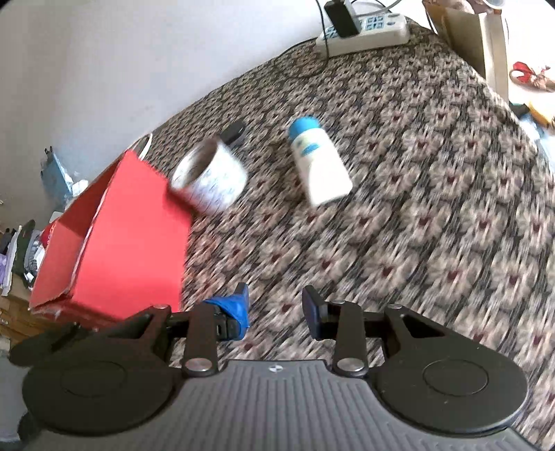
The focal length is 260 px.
The camera sees the blue cap @ <304, 126> at a depth of 0.276 m.
The distance from the open red box @ <128, 243> to the blue cap @ <304, 126> is 0.228 m.
From where the picture was taken, the spot at pixel <235, 90> is about 0.499 m away.
The range from the camera to the spot at pixel <412, 203> is 0.191 m.
The open red box @ <128, 243> sits 0.233 m from the camera.
Measured from the camera, the black charger @ <342, 19> is 0.294 m away.
